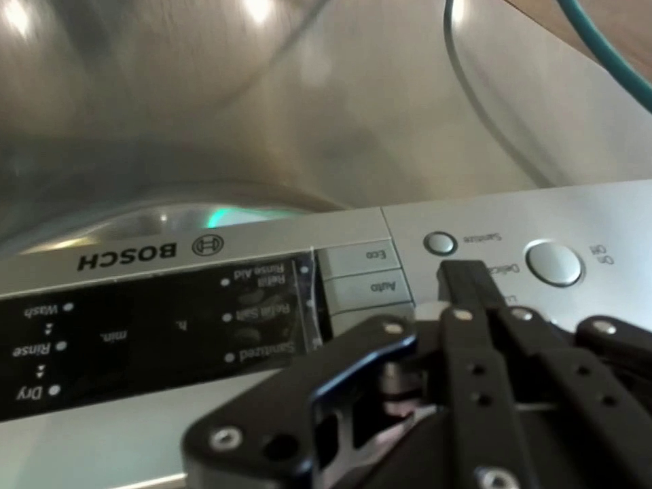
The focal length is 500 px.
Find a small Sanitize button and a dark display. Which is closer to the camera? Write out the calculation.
Small Sanitize button: pixel (439, 243), depth: about 19.1 cm
Dark display: pixel (129, 339), depth: about 16.2 cm
Depths: 16.2 < 19.1
Answer: dark display
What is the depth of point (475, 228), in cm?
19.7
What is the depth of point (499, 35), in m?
0.410
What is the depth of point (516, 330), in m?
0.122
